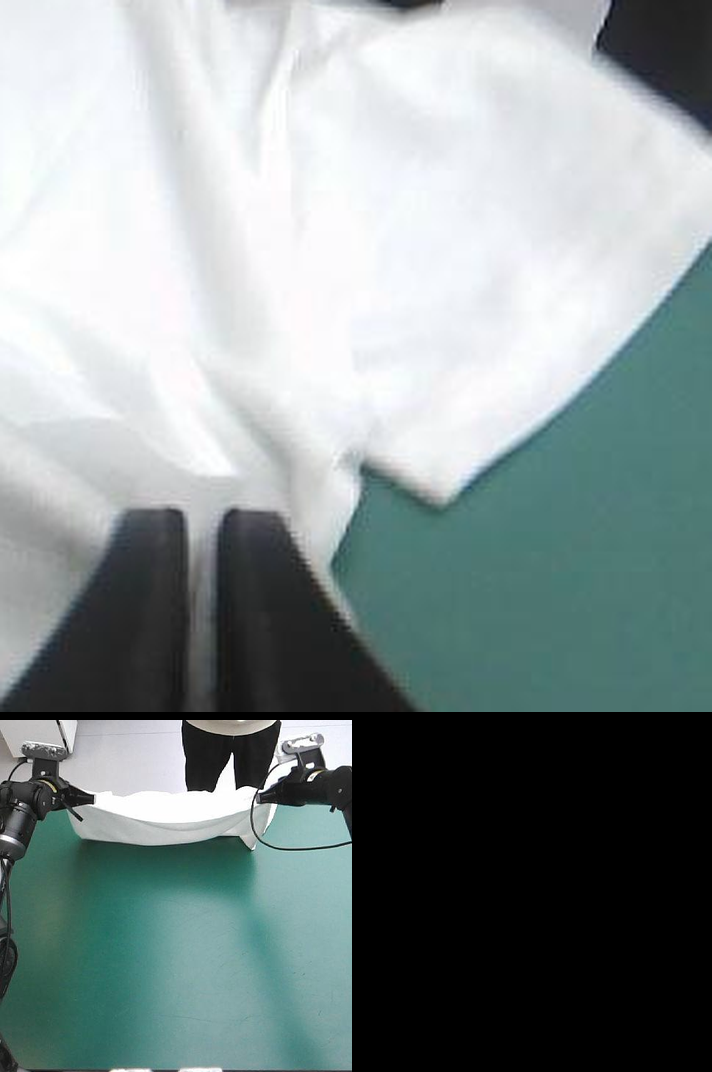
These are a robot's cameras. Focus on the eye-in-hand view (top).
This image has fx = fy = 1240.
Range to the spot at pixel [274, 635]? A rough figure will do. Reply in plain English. From where the picture was taken, the spot at pixel [274, 635] is about 94 mm away.
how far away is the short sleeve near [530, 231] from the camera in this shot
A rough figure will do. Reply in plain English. The image puts the short sleeve near [530, 231] at a depth of 422 mm.
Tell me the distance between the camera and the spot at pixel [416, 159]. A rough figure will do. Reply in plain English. The image puts the spot at pixel [416, 159] at a depth of 422 mm.
